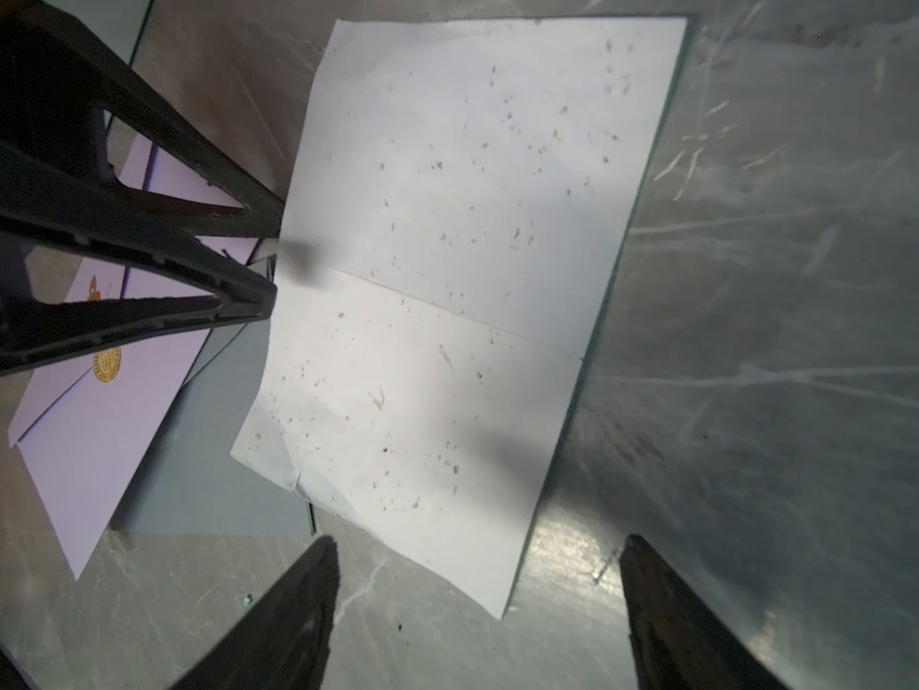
**Question:** Check whether the end effector's approach axis comes within 50 mm of the white paper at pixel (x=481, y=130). (yes/no)
**Answer:** no

**Question:** Project the fingertip-to-white paper vector onto the approach axis: how long is it (mm)?
**Answer:** 79 mm

**Question:** How far is the gold seal at pixel (x=105, y=363) displaced sideways from the gripper fingers (mm)?
**Answer:** left: 198 mm

**Question:** Are the gripper fingertips closer than 390 mm to the purple envelope at pixel (x=94, y=406)? (yes/no)
**Answer:** yes

**Question:** If we only count the gripper's forward direction, how far is the gold seal at pixel (x=105, y=363) from the fingertips (mm)?
**Answer:** 112 mm

